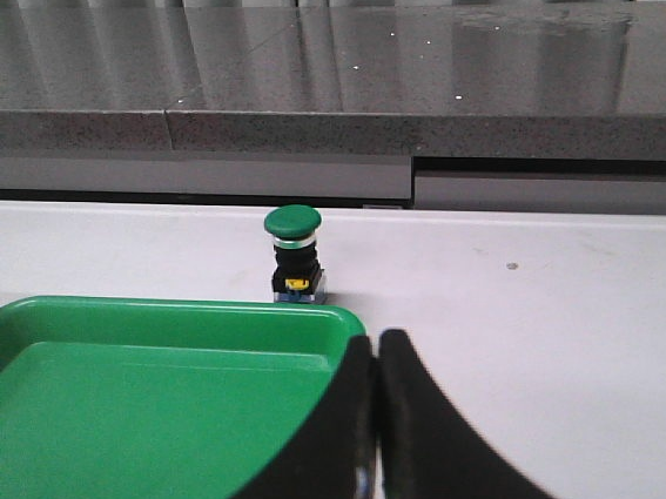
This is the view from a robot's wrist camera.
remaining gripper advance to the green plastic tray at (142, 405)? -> roughly 7.2 inches
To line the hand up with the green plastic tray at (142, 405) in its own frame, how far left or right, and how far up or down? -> 5.5 inches left, then 6.0 inches down
